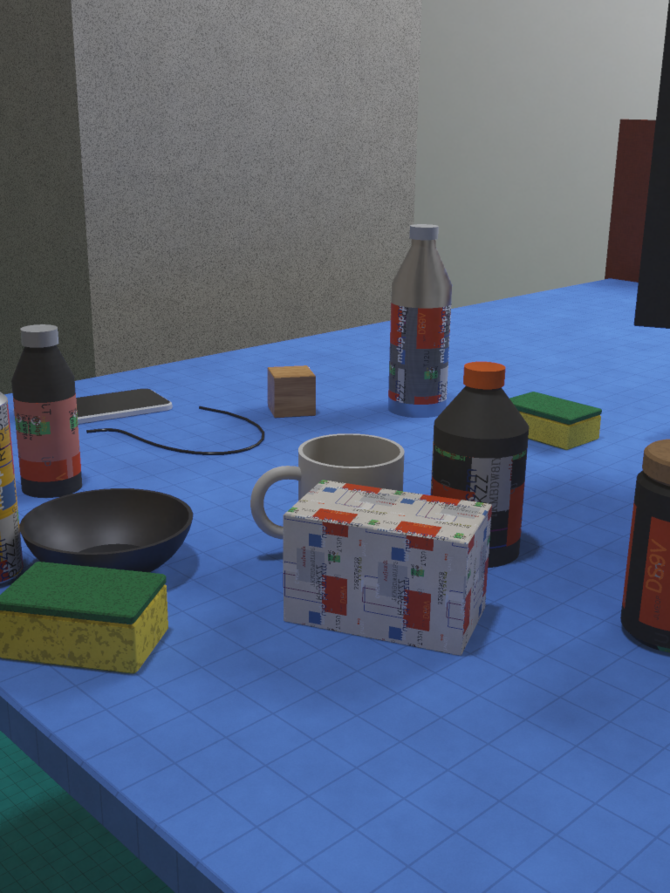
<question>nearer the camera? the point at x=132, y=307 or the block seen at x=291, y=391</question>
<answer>the block seen at x=291, y=391</answer>
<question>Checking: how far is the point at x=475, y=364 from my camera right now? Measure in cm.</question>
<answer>74.0 cm</answer>
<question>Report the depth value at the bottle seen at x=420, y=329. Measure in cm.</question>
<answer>107.4 cm</answer>
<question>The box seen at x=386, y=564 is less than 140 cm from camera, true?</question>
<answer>yes</answer>
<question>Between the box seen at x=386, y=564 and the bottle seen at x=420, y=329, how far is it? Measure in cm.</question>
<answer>49.1 cm</answer>
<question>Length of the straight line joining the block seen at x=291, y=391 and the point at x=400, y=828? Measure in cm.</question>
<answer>66.3 cm</answer>
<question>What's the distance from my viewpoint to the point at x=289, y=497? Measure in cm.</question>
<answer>87.9 cm</answer>
